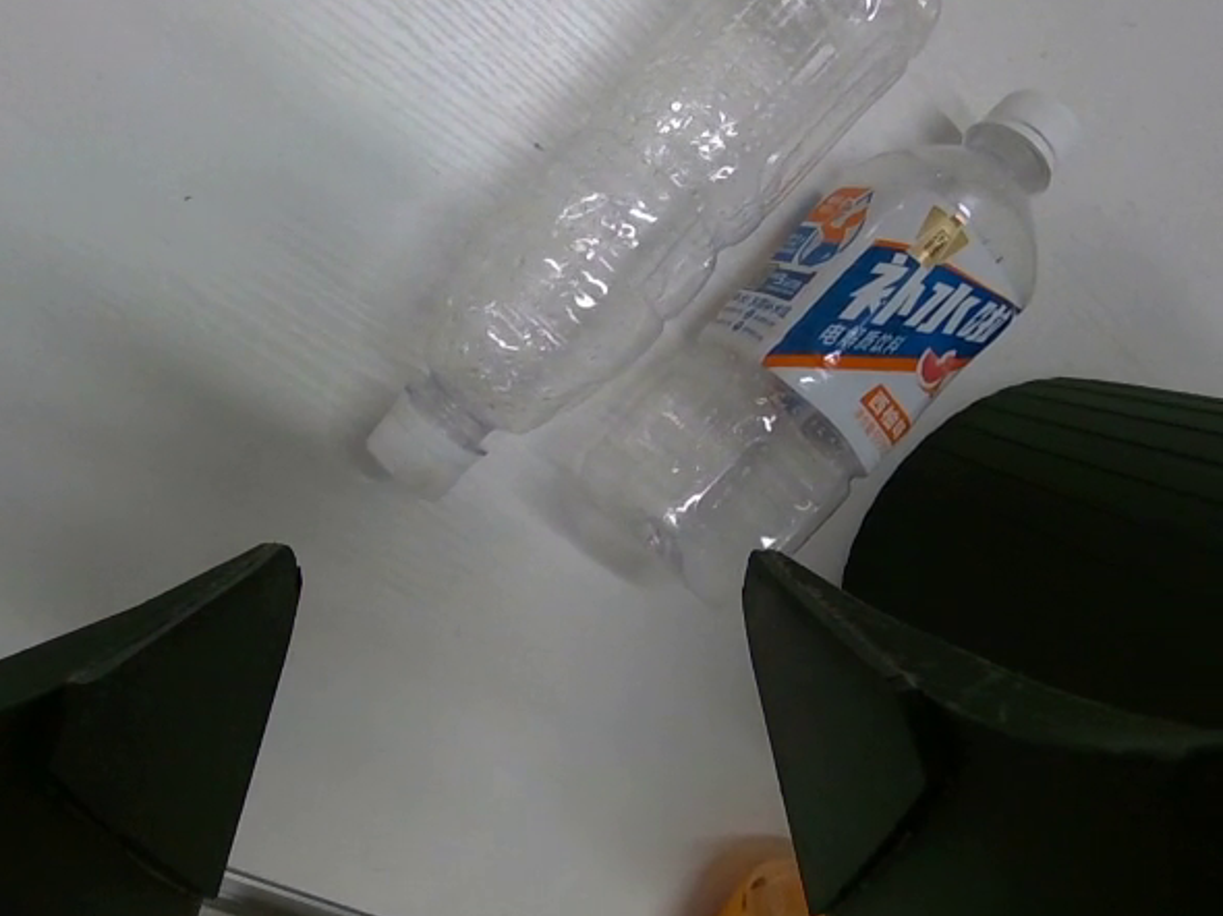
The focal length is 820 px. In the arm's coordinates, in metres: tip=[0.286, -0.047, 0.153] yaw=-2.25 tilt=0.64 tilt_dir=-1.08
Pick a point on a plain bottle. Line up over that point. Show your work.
Plain bottle: pixel (571, 280)
Spot straight below the gripper: (433, 431)
Error right in the picture ≈ 0.042 m
Error up in the picture ≈ 0.043 m
Picture right, in the arm's axes = (cos(yaw), sin(yaw)) = (cos(-2.25), sin(-2.25)) = (-0.628, -0.778)
Picture up, in the arm's axes = (-sin(yaw), cos(yaw)) = (0.778, -0.628)
Move = error right × picture right + error up × picture up = 0.042 × (-0.628, -0.778) + 0.043 × (0.778, -0.628) = (0.007, -0.060) m
Target = tip + move = (0.286, -0.047) + (0.007, -0.060) = (0.293, -0.107) m
Distance to move = √(0.007² + (-0.060)²) = 0.060 m
Already lined up (within 0.02 m)? 0.060 ≥ 0.02, so no
